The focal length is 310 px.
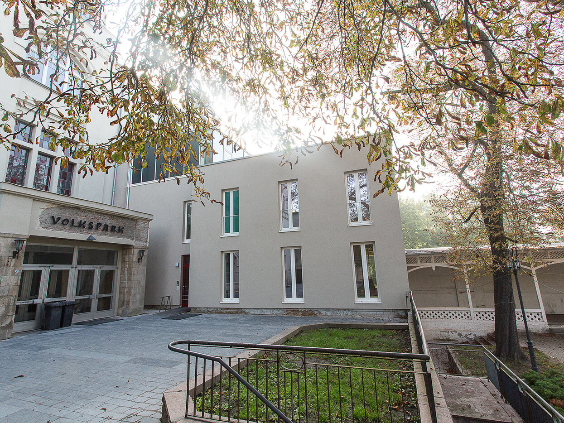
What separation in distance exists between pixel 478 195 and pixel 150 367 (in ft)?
33.3

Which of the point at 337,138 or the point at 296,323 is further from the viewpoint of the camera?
the point at 296,323

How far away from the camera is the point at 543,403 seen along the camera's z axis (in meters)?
5.19

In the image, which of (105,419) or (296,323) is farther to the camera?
(296,323)

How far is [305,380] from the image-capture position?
329 cm

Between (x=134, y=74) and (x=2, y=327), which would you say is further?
(x=2, y=327)

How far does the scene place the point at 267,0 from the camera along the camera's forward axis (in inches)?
215

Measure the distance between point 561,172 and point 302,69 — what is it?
7194mm

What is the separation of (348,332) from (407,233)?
2463 cm

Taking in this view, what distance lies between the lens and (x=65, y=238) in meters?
10.5

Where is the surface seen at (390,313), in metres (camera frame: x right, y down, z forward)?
(3.86, 3.62, 10.91)

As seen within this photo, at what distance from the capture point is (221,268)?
44.5 ft

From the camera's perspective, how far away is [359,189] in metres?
12.3

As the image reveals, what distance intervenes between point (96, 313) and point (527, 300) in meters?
21.7

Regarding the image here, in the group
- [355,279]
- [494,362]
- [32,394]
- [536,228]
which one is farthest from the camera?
[355,279]

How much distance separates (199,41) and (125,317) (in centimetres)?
1109

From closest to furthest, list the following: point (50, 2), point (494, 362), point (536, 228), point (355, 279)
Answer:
point (50, 2)
point (494, 362)
point (536, 228)
point (355, 279)

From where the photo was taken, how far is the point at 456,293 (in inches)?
710

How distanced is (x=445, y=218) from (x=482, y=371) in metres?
4.75

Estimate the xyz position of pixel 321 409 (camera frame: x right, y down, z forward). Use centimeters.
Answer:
(52, 263, 408)

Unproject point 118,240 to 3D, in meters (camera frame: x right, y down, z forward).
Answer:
(-6.67, 1.19, 12.46)

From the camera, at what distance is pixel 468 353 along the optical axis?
11.2m

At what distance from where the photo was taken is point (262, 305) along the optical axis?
12559mm
